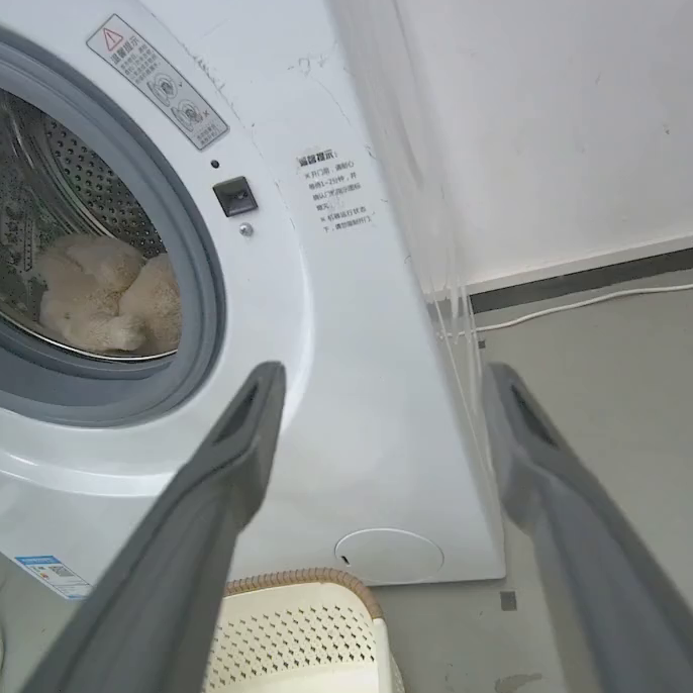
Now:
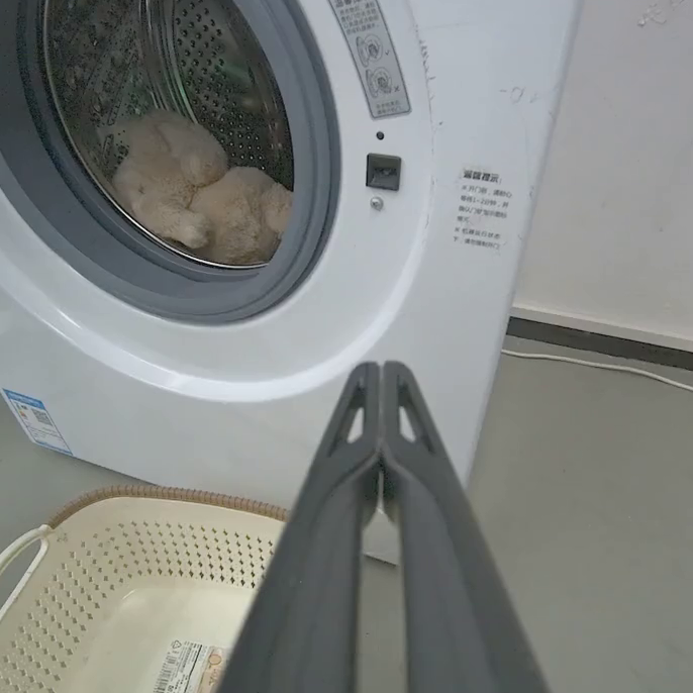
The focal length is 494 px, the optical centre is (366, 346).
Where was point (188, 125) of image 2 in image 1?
[93, 240]
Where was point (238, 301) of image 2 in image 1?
[175, 380]
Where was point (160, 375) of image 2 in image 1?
[141, 484]
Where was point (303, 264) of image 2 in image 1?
[213, 318]
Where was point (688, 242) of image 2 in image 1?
[613, 151]
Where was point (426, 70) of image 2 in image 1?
[214, 80]
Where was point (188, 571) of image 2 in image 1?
[250, 670]
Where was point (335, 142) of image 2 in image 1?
[181, 189]
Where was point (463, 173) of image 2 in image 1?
[298, 162]
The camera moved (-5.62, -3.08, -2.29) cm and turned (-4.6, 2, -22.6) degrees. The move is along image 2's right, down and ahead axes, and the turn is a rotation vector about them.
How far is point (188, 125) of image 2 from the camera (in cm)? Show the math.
Match in image 1: (93, 240)
Lens distortion: small
With the camera's turn undone = (93, 240) rotated by (4.6, -2, 22.6) degrees = (135, 90)
Parallax in x = 135 − 188 = -53 px
Pixels from centre = 135 − 366 = -231 px
Depth = (focal length × move right − pixels from centre × move ahead) / parallax = (494 × (-5.62) − (-231) × (-2.29)) / (-53) = (-2776.28 − 528.99) / (-53) = -3305.27 / (-53) = 62.4 cm
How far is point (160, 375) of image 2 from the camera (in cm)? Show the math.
Match in image 1: (141, 484)
Lens distortion: small
With the camera's turn undone = (141, 484) rotated by (4.6, -2, 22.6) degrees = (94, 345)
Parallax in x = 94 − 160 = -66 px
Pixels from centre = 94 − 366 = -272 px
Depth = (focal length × move right − pixels from centre × move ahead) / parallax = (494 × (-5.62) − (-272) × (-2.29)) / (-66) = (-2776.28 − 622.88) / (-66) = -3399.16 / (-66) = 51.5 cm
